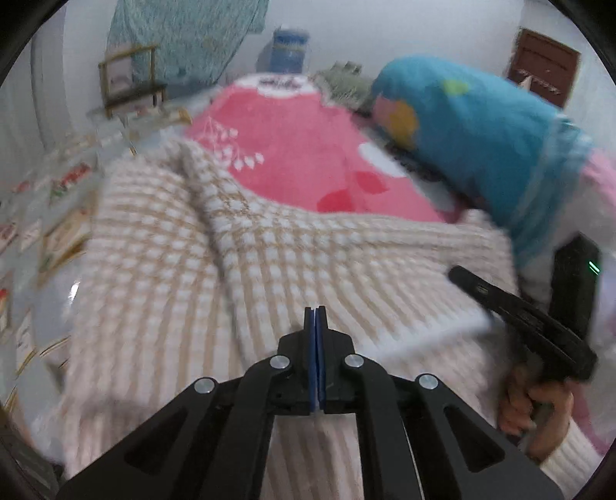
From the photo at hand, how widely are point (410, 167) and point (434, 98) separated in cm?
13.7

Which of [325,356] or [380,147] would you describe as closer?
[325,356]

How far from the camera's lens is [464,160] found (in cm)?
27.5

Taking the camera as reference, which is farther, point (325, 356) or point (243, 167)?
point (243, 167)

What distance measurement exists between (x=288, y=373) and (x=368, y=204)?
229 mm

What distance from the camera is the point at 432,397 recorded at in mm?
55

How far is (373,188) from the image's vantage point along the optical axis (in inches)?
11.28

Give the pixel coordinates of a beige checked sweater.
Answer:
(293, 262)

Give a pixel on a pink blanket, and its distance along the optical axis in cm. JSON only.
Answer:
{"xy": [304, 154], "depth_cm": 30.7}

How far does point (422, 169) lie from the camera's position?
372mm

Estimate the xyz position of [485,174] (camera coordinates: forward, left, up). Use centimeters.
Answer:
(24.9, -25.6, 11.6)

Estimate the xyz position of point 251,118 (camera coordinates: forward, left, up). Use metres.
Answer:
(0.353, 0.097, 0.242)

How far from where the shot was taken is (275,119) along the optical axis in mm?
365

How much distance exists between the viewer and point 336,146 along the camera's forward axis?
0.340m

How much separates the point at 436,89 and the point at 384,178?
192 mm

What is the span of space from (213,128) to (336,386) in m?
0.382

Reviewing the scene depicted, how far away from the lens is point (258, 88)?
46.9 cm

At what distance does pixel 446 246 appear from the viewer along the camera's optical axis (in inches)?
7.84

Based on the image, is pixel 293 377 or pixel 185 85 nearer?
pixel 293 377
